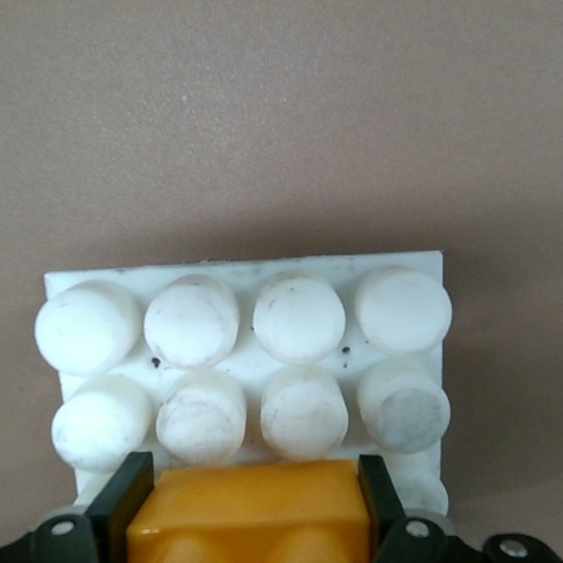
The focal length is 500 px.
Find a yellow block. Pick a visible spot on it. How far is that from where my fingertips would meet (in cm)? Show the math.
Where the fingertips would meet: pixel (255, 476), depth ≈ 16.4 cm
Yellow block: pixel (248, 531), depth ≈ 11.8 cm
Forward = object depth - fingertip depth = 11.8 - 16.4 = -4.6 cm
Right of the fingertips ≈ 0.1 cm
Down from the fingertips ≈ -0.4 cm
Straight-line distance = √(forward² + right² + down²) = √((-4.6)² + 0.1² + (-0.4)²) = 4.6 cm
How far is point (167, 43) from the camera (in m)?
0.152
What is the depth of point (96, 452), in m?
0.150
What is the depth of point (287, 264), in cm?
15.6
